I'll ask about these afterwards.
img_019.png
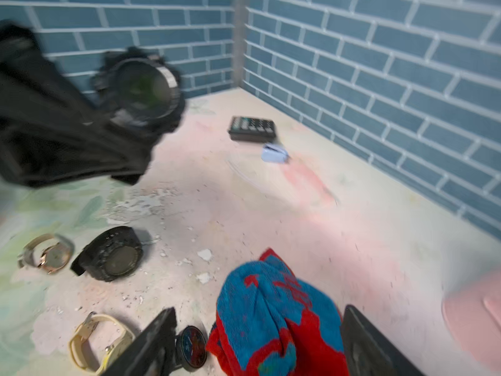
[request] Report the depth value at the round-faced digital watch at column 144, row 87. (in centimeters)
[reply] Approximately 14.1 cm.
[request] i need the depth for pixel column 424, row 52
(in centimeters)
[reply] Approximately 43.0 cm.
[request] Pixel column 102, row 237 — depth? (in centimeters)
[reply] Approximately 30.4 cm.
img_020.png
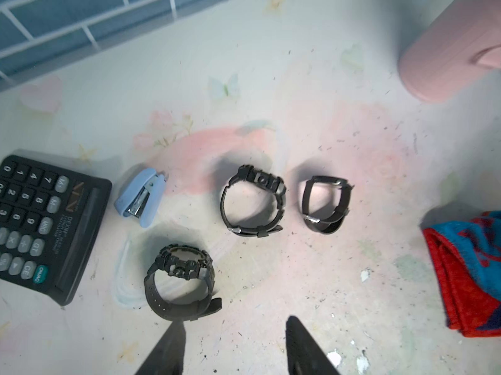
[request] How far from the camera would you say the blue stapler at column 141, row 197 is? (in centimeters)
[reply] Approximately 22.4 cm.
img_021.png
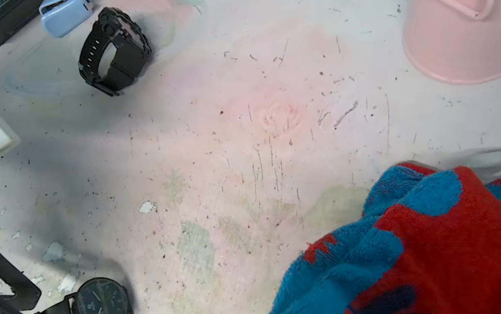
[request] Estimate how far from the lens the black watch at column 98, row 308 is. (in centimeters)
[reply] Approximately 23.6 cm.
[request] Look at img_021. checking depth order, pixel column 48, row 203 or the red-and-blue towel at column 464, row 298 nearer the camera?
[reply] The red-and-blue towel at column 464, row 298.
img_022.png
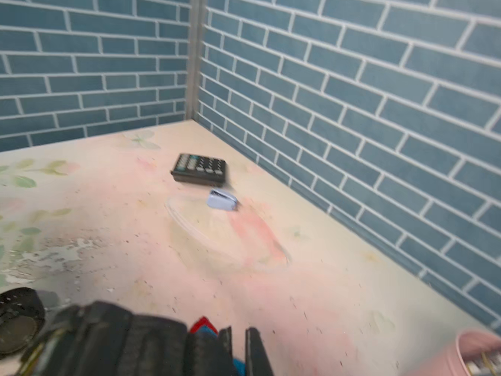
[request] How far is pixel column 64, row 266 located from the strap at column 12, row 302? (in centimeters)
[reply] Approximately 8.5 cm.
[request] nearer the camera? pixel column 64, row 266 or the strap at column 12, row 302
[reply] The strap at column 12, row 302.
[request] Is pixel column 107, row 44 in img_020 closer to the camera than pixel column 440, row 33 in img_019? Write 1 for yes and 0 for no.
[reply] 1
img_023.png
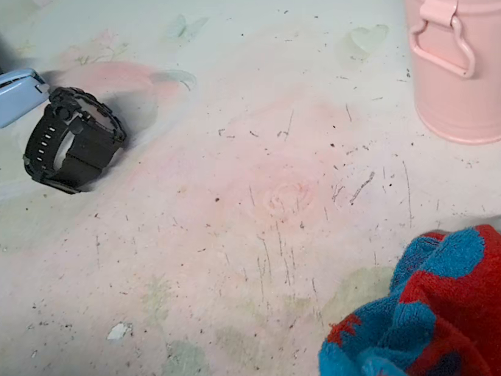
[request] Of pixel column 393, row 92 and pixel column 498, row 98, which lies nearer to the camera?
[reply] Pixel column 498, row 98.
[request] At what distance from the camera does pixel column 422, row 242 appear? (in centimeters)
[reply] Approximately 23.5 cm.
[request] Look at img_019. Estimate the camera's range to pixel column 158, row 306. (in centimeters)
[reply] Approximately 27.2 cm.
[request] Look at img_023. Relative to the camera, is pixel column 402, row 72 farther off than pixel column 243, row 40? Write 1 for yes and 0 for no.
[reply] 0
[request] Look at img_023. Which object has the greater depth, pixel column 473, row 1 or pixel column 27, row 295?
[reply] Pixel column 27, row 295.
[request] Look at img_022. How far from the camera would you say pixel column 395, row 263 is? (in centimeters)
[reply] Approximately 56.4 cm.
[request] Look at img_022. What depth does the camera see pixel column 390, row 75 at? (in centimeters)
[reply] Approximately 49.0 cm.
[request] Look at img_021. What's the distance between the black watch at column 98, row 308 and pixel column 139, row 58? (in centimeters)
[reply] Approximately 22.9 cm.
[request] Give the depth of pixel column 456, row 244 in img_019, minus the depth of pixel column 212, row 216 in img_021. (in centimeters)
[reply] 13.1 cm.
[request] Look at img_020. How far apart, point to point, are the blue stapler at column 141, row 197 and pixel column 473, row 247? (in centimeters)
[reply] Approximately 38.5 cm.
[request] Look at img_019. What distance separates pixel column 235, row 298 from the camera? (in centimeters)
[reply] Approximately 24.6 cm.
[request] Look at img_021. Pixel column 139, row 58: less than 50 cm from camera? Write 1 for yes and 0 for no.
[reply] 1
